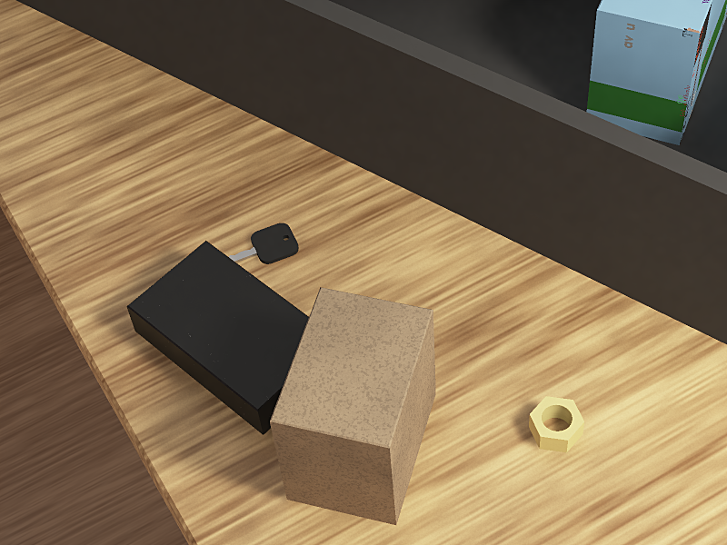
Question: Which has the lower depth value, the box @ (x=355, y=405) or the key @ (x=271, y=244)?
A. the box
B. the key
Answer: A

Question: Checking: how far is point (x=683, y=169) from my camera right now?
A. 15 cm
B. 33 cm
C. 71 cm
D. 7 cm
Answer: C

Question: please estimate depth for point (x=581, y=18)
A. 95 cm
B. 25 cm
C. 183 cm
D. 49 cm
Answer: A

